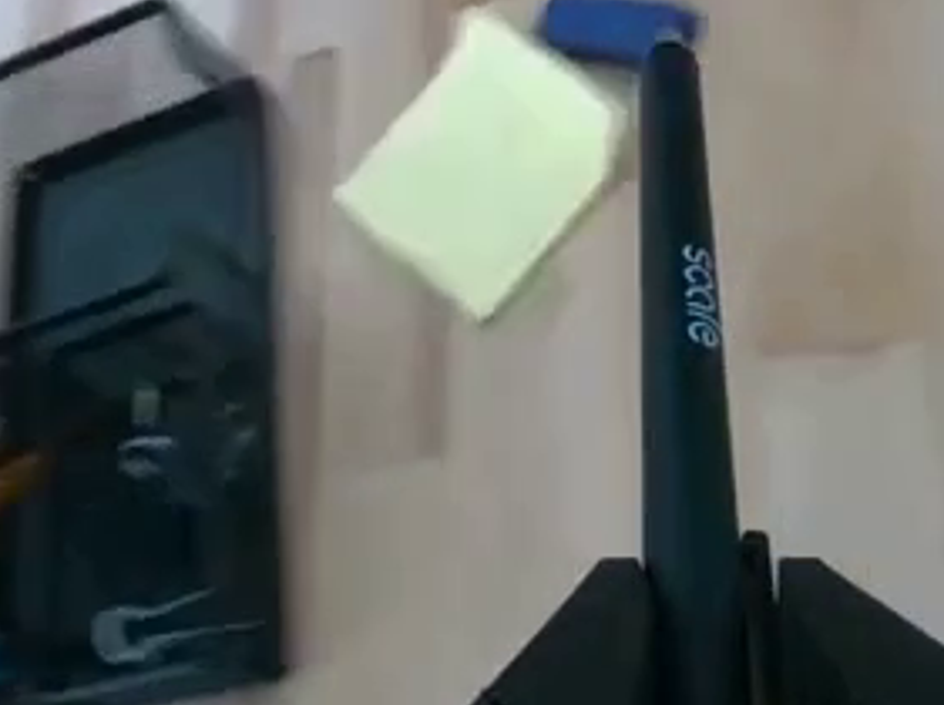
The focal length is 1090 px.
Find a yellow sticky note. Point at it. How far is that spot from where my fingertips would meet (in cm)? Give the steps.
Where the fingertips would meet: at (712, 609), depth ≈ 11.0 cm
Yellow sticky note: at (472, 189), depth ≈ 32.9 cm
Ahead = object depth - fingertip depth = 32.9 - 11.0 = 21.9 cm
Right of the fingertips ≈ -5.2 cm
Down from the fingertips ≈ -8.9 cm
Distance = √(ahead² + right² + down²) = √(21.9² + (-5.2)² + (-8.9)²) = 24.2 cm
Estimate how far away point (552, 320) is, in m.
0.31
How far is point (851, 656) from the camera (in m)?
0.08
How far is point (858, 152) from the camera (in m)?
0.30
